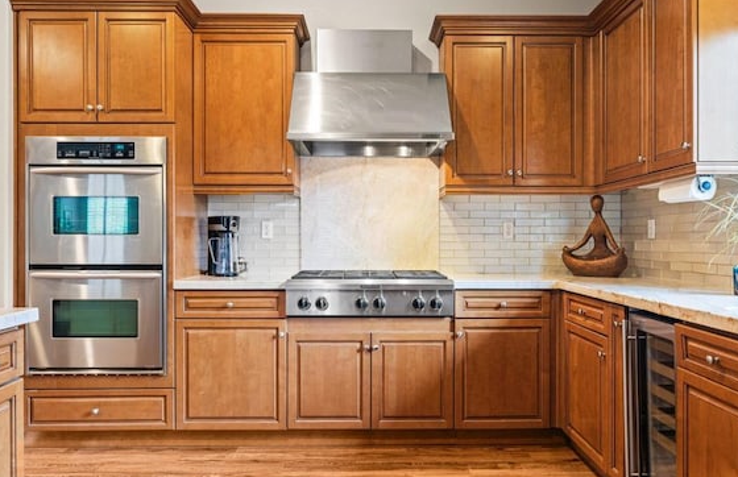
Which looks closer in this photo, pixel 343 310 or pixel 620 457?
pixel 620 457

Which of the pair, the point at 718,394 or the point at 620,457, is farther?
the point at 620,457

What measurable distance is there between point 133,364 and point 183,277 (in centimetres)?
53

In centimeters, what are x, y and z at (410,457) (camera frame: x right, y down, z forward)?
(22, 115, 289)

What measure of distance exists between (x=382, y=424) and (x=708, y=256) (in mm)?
1867

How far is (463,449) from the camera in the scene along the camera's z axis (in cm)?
300

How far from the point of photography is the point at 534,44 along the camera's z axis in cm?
330

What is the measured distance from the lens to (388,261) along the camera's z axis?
12.0 feet

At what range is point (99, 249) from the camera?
9.68 feet

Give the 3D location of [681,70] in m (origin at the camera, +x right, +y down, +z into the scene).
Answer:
(1.34, -0.72, 2.34)

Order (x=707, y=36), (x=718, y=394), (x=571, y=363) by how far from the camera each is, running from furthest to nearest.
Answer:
(x=571, y=363)
(x=707, y=36)
(x=718, y=394)

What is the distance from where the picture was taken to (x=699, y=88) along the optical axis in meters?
2.26

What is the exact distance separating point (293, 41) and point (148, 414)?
2.27m

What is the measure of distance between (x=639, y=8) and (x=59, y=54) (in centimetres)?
304

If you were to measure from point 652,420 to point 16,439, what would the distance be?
2.25 m

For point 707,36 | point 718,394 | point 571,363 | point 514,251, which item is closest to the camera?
point 718,394

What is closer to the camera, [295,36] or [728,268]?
[728,268]

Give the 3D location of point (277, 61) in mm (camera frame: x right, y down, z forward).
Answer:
(-545, -1056, 3270)

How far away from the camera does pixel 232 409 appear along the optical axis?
2.99 metres

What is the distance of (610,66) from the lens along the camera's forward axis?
3.06 m

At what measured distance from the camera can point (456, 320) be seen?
3.00 metres

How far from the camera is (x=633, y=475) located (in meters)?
2.26

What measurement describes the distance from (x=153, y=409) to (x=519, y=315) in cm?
205
